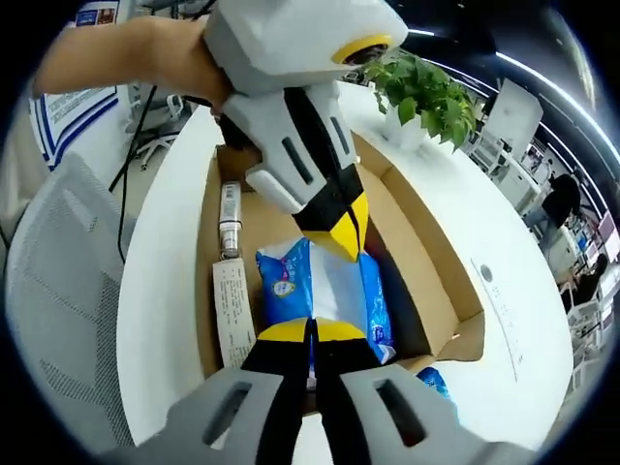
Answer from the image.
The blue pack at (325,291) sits 146 millimetres from the camera.
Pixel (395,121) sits 504 millimetres from the camera.
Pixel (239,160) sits 260 millimetres from the camera.
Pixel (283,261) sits 150 millimetres from the camera.
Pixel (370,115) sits 726 millimetres from the camera.
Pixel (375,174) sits 354 millimetres from the camera.
